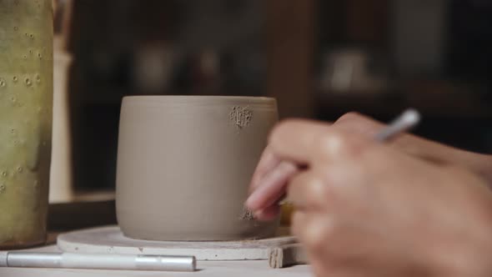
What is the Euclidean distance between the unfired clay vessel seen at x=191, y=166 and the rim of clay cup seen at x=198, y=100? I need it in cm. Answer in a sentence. Measured in 3D, the distance from the unfired clay vessel seen at x=191, y=166 to the rim of clay cup seen at x=198, y=100 is 3.8 centimeters.
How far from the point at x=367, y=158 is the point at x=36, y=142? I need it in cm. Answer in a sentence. The vector from the point at x=36, y=142 to the point at x=367, y=158 has a length of 26.3 centimeters.
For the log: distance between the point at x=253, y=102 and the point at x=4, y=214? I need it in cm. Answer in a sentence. A straight line from the point at x=253, y=102 to the point at x=4, y=214 would be 16.1 centimeters long.
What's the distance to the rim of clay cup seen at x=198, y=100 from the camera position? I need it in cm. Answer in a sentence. The rim of clay cup seen at x=198, y=100 appears at a camera distance of 73.4 centimeters.
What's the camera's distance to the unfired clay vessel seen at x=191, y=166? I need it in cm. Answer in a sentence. Looking through the camera, the unfired clay vessel seen at x=191, y=166 is about 73.5 centimeters away.
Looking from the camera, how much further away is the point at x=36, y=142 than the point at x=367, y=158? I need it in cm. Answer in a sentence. Behind the point at x=367, y=158, at a greater camera distance, sits the point at x=36, y=142, by 19.2 centimeters.
